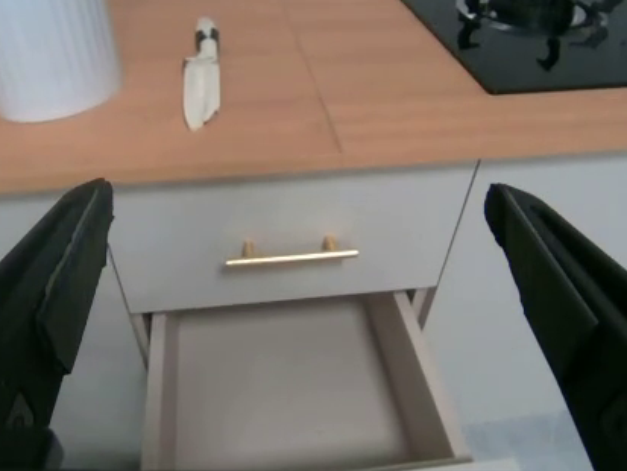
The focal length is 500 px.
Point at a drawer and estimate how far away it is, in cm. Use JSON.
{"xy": [293, 385], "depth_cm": 61.2}
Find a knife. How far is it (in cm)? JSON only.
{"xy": [202, 72], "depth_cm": 49.6}
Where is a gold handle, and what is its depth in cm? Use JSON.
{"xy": [331, 254], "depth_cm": 46.9}
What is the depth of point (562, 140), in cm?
41.8
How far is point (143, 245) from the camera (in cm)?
46.6
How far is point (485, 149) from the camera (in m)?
0.413
